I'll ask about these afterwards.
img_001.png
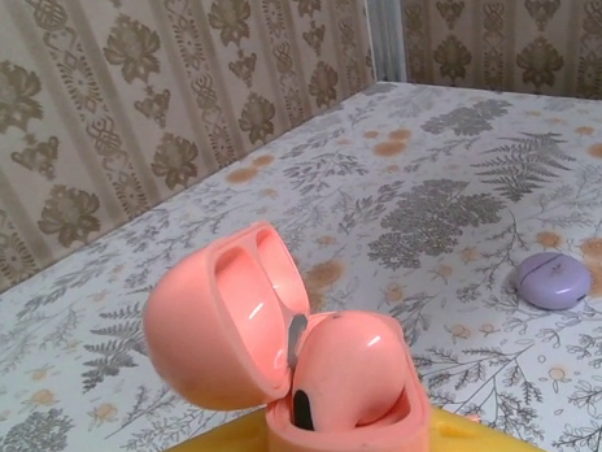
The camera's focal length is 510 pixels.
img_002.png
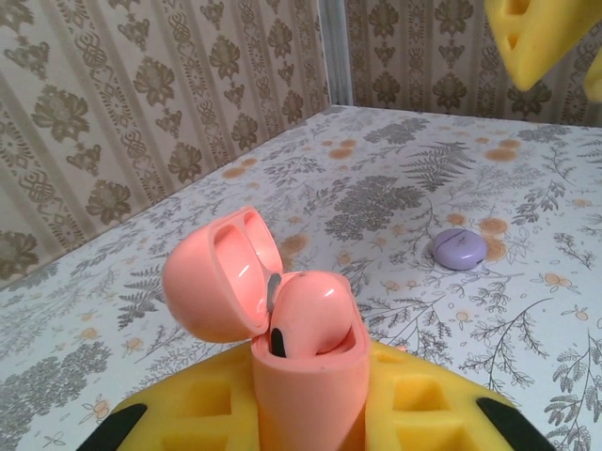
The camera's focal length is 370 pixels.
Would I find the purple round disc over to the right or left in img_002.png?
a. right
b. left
a. right
